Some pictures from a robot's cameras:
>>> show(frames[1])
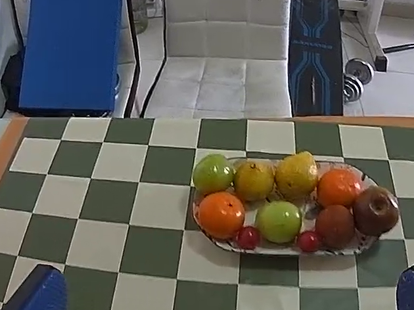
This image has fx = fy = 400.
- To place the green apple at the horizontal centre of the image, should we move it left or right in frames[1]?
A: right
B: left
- B
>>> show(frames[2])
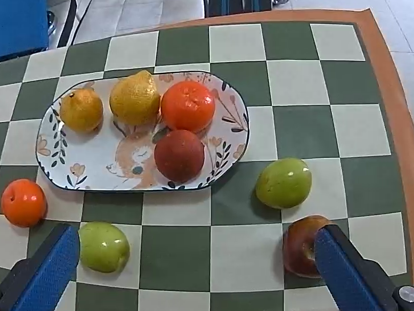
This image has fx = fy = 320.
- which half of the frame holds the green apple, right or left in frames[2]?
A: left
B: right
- A
